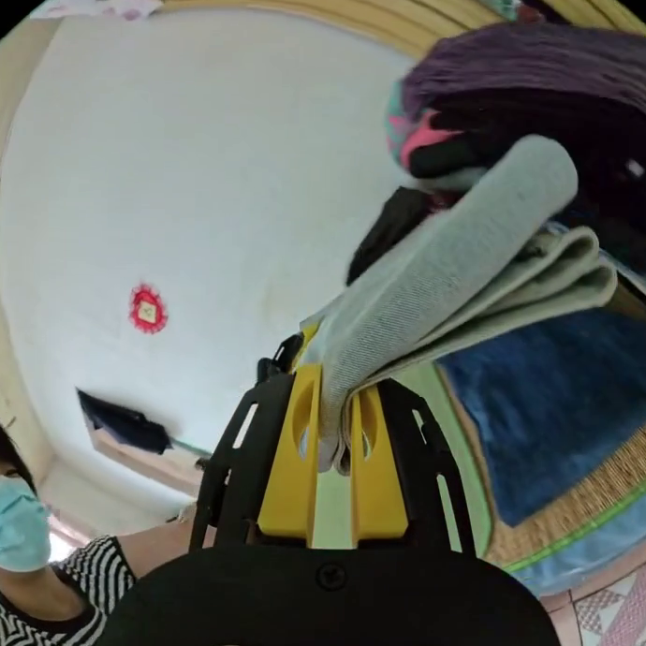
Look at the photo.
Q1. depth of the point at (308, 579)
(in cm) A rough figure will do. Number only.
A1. 4

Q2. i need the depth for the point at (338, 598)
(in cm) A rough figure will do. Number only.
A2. 3

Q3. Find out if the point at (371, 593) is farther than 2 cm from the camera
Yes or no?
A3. Yes.

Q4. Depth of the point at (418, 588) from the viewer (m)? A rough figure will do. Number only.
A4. 0.03

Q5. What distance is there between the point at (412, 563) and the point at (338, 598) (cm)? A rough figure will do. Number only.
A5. 2

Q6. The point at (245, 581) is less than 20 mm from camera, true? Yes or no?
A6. No.

